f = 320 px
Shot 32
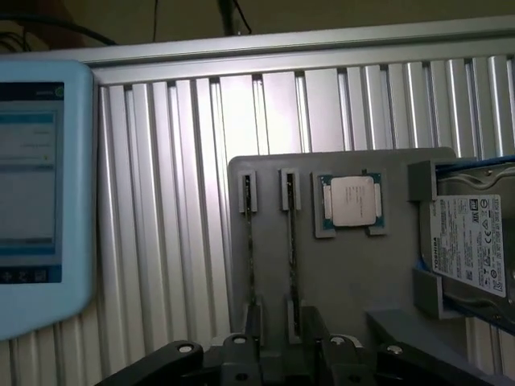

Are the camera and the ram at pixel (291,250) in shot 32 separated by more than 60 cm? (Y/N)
N.
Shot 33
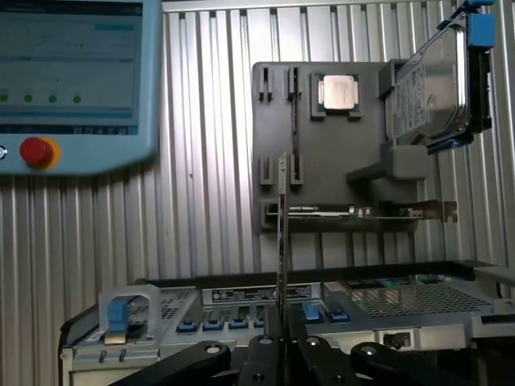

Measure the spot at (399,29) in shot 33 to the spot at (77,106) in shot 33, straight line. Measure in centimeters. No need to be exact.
42 cm.
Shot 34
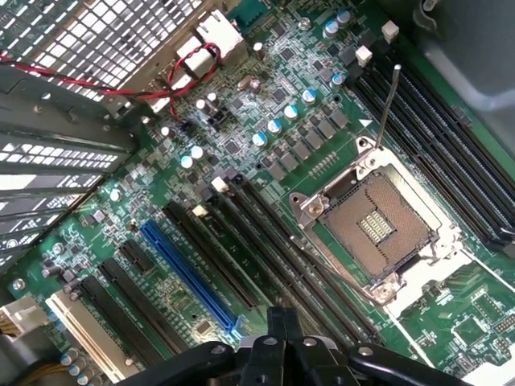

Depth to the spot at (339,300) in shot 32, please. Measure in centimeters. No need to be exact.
28 cm.
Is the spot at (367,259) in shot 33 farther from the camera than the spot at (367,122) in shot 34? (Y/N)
Y.
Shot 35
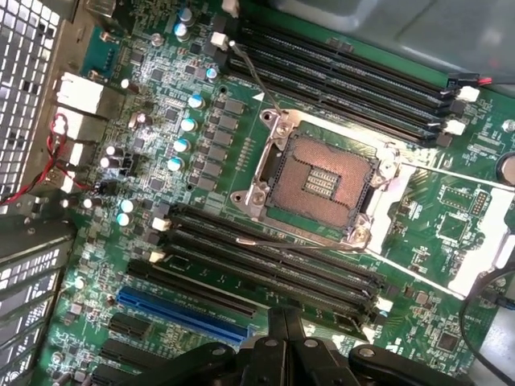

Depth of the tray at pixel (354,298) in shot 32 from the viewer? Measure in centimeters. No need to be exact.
28 cm.
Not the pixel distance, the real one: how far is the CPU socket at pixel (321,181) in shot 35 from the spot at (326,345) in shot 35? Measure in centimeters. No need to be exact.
12 cm.
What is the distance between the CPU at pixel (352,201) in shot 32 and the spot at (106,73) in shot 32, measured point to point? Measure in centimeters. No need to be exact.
25 cm.
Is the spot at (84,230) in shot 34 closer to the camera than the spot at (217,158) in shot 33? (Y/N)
Y.
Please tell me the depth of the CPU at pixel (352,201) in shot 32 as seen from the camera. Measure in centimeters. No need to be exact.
27 cm.
